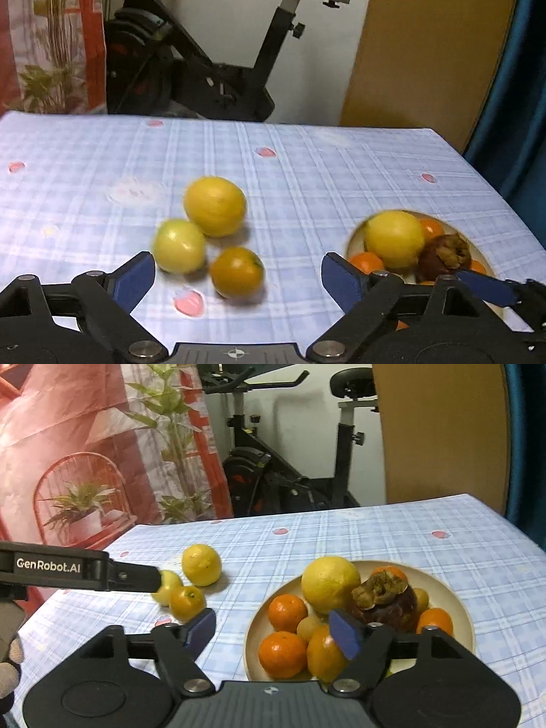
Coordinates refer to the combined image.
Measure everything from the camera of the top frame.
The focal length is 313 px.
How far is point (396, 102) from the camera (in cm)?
61.3
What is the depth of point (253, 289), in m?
0.24
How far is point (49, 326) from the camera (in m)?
0.06
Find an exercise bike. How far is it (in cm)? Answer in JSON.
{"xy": [201, 68], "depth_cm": 87.3}
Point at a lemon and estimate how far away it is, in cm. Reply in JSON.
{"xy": [214, 206], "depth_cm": 27.9}
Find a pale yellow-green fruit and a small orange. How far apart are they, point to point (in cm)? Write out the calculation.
Pale yellow-green fruit: pixel (179, 245), depth ≈ 24.7 cm
Small orange: pixel (237, 272), depth ≈ 23.7 cm
Gap in the image plane ≈ 5.1 cm
Depth gap = 24.7 - 23.7 = 1.0 cm
Straight-line distance = sqrt(gap in the image plane^2 + depth gap^2) = sqrt(5.1^2 + 1.0^2) = 5.2 cm
